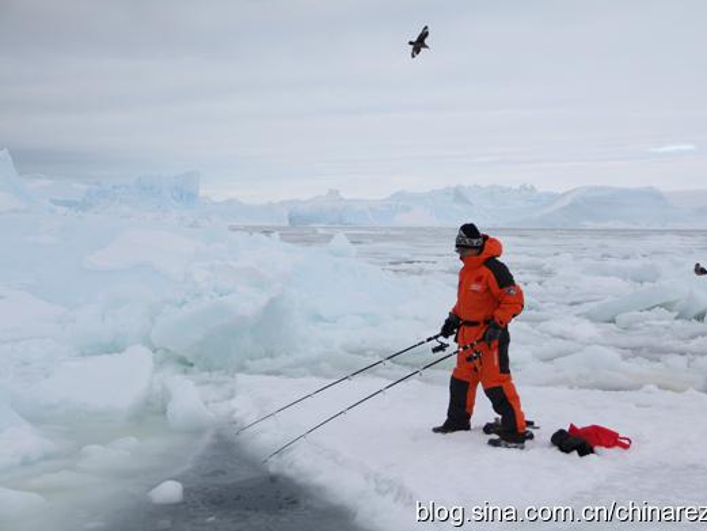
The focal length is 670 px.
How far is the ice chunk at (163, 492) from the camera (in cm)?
426.6
